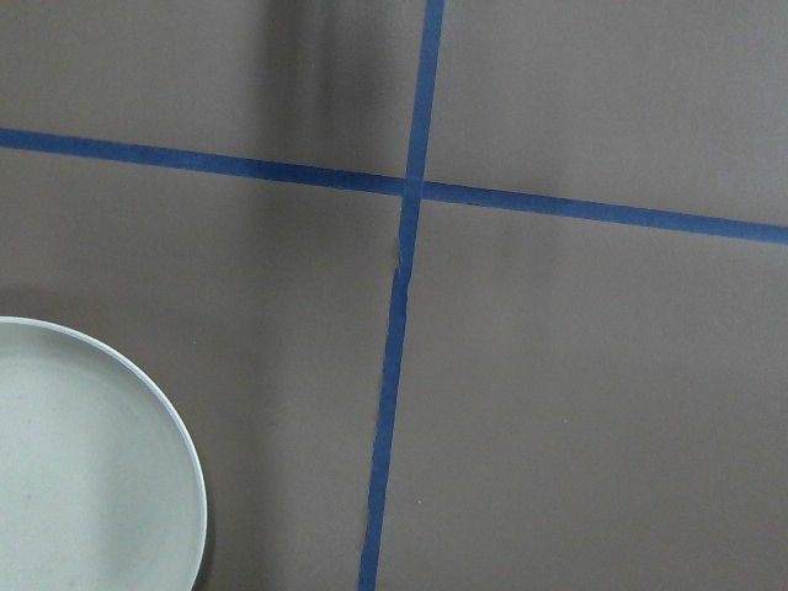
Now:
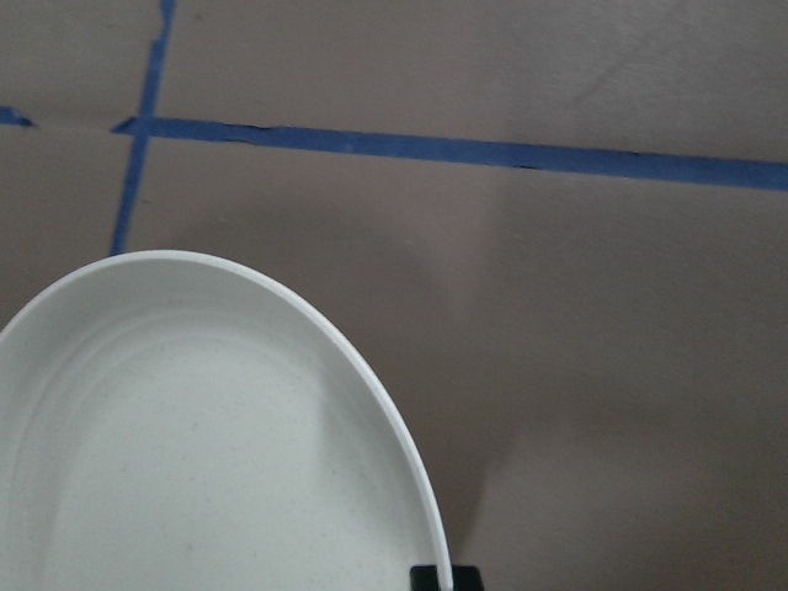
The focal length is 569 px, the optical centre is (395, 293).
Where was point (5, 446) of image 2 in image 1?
out of view
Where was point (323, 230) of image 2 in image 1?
out of view
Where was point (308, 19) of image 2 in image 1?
out of view
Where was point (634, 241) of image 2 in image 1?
[78, 199]
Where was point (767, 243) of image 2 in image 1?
[162, 199]
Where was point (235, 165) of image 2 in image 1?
out of view
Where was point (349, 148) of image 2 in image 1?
out of view
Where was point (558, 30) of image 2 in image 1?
[12, 32]
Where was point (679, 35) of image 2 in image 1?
[100, 46]
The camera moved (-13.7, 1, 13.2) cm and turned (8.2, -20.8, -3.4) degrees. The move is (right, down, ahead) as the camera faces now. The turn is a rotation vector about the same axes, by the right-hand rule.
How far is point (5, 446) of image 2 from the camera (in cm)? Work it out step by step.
Match in image 1: out of view, so can't triangulate
Depth by eye ≈ 22.4 cm
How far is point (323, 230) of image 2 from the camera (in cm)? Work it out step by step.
Match in image 1: out of view, so can't triangulate
Depth by eye ≈ 25.1 cm
